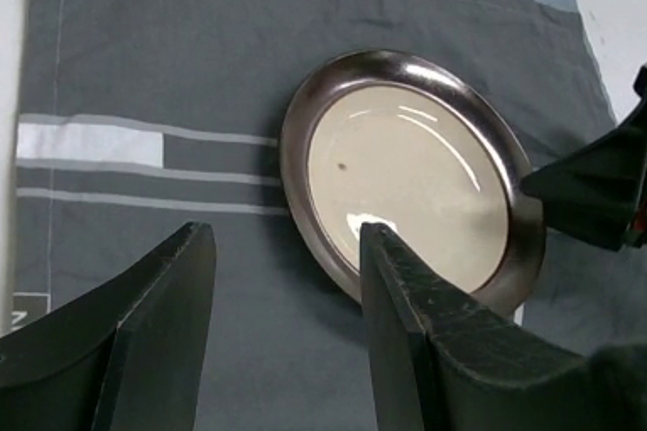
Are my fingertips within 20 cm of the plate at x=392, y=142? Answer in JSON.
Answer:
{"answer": false}
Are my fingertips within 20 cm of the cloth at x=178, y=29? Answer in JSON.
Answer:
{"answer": false}
